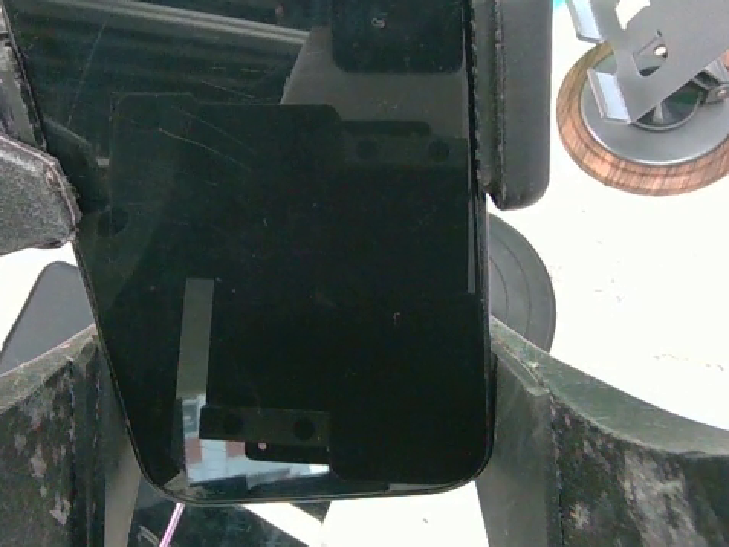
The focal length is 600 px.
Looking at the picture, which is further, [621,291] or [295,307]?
[621,291]

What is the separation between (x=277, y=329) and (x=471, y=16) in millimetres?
59

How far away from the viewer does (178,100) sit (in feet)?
0.292

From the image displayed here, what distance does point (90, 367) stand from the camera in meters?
0.103

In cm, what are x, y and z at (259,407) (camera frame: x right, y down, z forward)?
(-1.9, 2.4, 11.0)

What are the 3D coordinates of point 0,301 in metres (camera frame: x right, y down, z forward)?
(-0.234, 0.018, 0.370)

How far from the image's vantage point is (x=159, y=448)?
0.369 feet

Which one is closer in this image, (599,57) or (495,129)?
(495,129)

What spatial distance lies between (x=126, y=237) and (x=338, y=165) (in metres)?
0.038

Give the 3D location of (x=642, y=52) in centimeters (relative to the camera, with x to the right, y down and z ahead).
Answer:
(11.4, -9.1, 24.7)

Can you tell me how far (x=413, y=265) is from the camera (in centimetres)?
10.0

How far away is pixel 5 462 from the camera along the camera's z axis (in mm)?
75

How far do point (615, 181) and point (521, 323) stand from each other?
0.085 m

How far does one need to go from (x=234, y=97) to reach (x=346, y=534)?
24.4 centimetres

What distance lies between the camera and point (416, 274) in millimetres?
101

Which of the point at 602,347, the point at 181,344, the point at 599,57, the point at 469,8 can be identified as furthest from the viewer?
the point at 599,57

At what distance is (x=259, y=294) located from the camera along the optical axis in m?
0.102

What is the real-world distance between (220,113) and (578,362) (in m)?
0.235

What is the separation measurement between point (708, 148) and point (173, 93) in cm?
27.6

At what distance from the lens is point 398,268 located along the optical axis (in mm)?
100

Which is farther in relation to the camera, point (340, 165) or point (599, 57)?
point (599, 57)

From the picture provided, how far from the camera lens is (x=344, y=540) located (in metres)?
0.283

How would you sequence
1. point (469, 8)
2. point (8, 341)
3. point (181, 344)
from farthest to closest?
point (8, 341) → point (181, 344) → point (469, 8)
